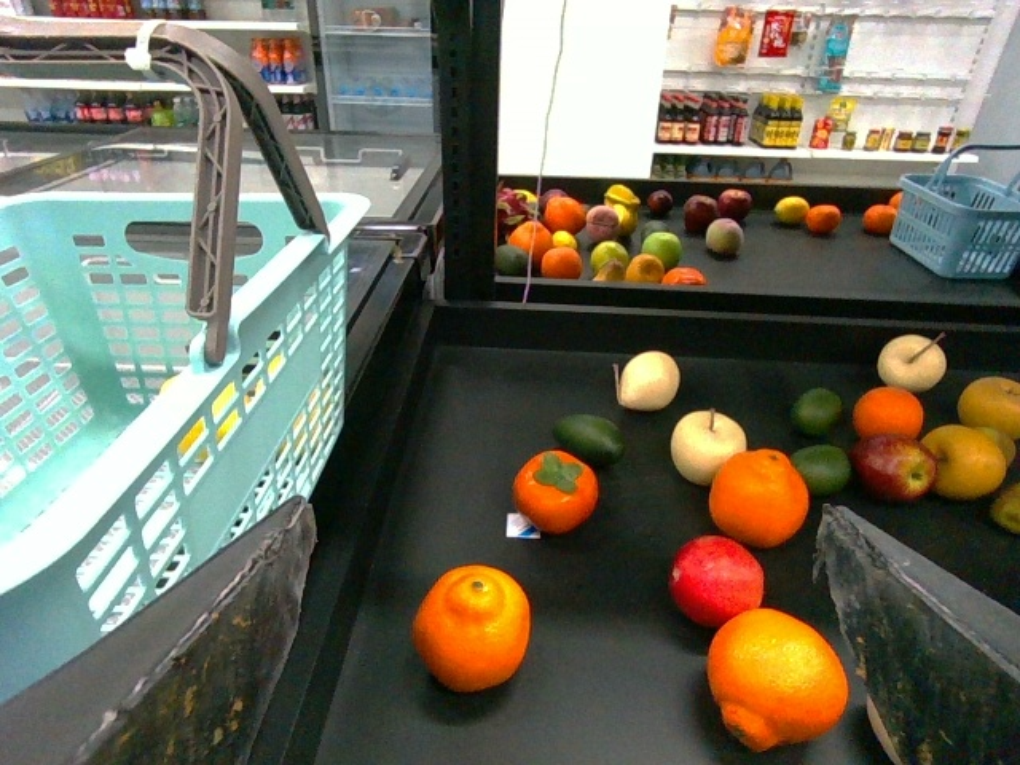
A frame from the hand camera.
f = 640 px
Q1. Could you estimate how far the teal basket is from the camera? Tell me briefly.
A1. About 0.510 meters.

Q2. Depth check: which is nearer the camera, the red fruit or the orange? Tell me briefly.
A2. The orange is closer to the camera.

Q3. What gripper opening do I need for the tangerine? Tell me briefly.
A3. Best guess: 0.089 meters.

